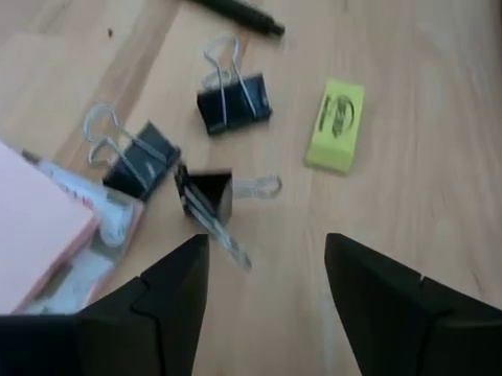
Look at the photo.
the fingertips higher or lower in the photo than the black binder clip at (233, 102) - lower
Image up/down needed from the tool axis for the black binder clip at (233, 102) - up
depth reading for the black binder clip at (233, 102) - 6 inches
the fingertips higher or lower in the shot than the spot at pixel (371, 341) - higher
